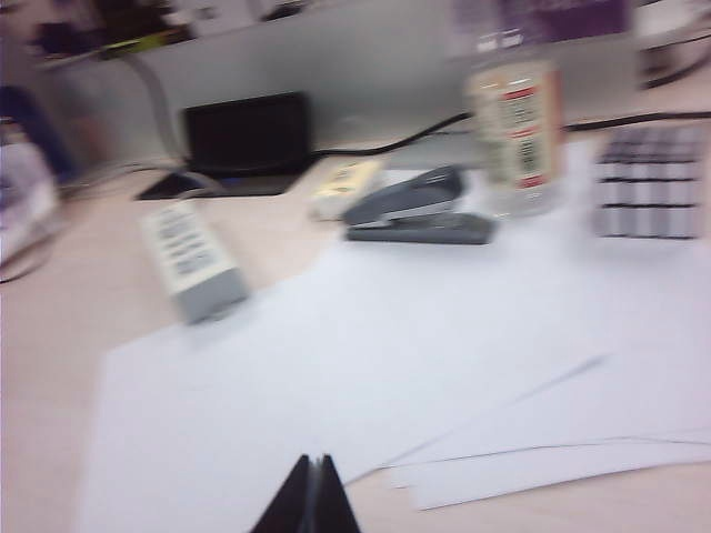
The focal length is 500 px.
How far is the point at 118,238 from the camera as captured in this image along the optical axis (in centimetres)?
61.0

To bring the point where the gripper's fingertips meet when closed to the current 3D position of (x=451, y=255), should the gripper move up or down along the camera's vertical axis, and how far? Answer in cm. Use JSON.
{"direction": "up", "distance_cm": 4.4}

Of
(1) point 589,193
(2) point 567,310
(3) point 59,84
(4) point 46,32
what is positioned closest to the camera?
(2) point 567,310

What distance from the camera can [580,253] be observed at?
1.160 feet

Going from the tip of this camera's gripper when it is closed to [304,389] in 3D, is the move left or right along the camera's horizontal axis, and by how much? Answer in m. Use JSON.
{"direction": "left", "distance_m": 0.026}

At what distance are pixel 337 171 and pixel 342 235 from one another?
92 millimetres

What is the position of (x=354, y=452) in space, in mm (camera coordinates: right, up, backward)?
(-4, -98, -265)

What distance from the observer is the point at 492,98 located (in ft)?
1.209

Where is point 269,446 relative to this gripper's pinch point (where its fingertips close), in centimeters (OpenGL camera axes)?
(-4.3, -6.4, -18.7)

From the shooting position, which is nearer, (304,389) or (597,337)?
(597,337)

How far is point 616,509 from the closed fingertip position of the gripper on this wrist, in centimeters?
17.1

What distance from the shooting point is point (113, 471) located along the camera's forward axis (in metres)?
0.299

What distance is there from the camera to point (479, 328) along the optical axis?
0.317m

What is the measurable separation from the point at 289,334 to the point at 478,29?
0.384 metres

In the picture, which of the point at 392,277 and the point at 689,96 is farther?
the point at 689,96

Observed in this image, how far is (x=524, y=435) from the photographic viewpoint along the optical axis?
0.246 m

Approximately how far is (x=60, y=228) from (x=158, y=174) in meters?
0.164

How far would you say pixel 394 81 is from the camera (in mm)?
611

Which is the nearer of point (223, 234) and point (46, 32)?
point (223, 234)

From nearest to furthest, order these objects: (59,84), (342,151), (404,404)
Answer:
1. (404,404)
2. (342,151)
3. (59,84)

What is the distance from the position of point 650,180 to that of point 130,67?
0.732m

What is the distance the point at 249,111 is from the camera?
0.697 metres

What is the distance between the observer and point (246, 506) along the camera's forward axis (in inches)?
10.03

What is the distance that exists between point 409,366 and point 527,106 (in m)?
0.207

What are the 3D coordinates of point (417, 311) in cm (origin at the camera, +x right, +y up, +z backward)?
(3.8, -3.2, -34.7)

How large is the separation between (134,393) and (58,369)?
0.325 feet

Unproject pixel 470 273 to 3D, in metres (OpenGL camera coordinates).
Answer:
(0.079, -0.006, -0.368)
